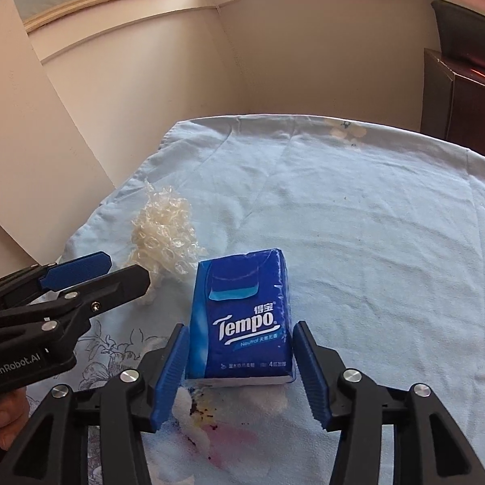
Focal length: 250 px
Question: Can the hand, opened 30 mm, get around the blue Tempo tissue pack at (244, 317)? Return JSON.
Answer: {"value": false}

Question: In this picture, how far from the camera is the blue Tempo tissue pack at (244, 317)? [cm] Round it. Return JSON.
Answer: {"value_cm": 12}

